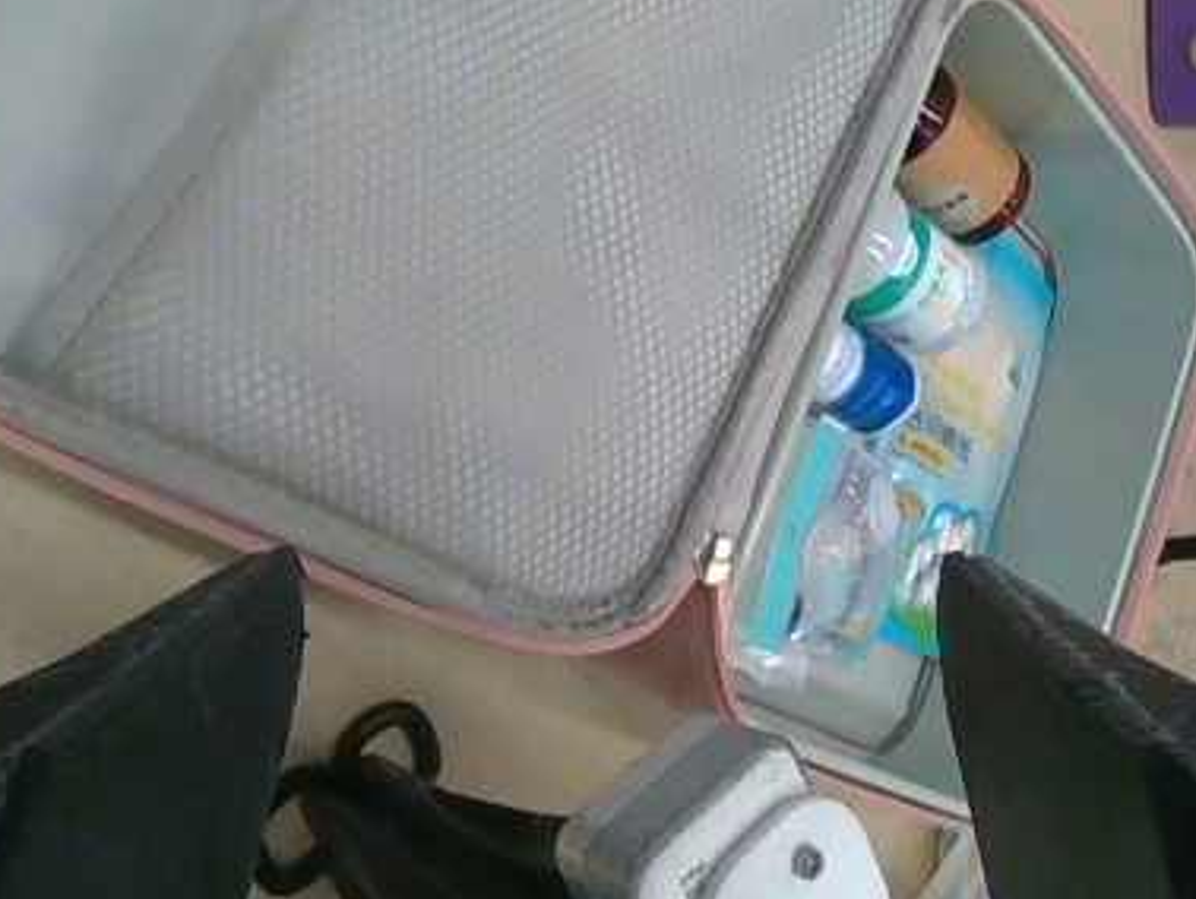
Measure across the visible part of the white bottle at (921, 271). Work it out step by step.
Actual size ≈ 4.1 cm
Endpoints: (884, 336), (942, 235)
Size in the image = √((942 - 884)² + (336 - 235)²) = 116 px
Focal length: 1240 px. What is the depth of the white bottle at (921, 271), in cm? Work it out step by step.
Distance from the camera = focal length · actual size / size in the image = 1240 · 4.1 / 116 = 43.8 cm
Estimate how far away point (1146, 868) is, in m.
0.083
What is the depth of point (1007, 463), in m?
0.534
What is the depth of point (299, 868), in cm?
33.9
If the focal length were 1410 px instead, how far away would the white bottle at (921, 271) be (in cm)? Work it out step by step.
Distance from the camera = focal length · actual size / size in the image = 1410 · 4.1 / 116 = 49.8 cm
